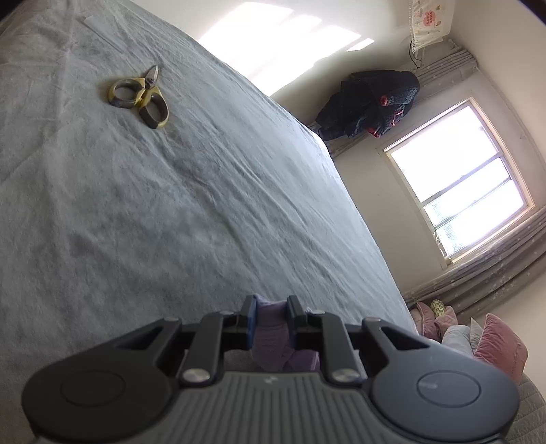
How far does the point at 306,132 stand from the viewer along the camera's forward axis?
4.613 ft

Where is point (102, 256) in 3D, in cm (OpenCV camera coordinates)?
(-11.7, 1.1, 14.9)

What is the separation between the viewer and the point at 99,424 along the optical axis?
35 mm

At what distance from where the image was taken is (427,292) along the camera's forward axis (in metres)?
2.095

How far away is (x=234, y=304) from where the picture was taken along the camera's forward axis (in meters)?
0.243

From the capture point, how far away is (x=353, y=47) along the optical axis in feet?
5.279

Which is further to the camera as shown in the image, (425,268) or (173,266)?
(425,268)

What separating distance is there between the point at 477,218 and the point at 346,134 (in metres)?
1.705

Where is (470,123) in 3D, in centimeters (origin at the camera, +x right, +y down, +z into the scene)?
(220.0, -129.7, 194.5)

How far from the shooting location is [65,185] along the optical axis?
0.141 metres

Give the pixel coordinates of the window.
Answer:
(457, 191)

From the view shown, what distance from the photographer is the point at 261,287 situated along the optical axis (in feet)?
0.956

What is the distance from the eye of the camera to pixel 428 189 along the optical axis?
2292mm

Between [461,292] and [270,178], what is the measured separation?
2453 mm

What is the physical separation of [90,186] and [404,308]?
154.3cm

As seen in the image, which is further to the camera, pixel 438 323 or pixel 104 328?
pixel 438 323

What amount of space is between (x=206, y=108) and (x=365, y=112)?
206.8cm
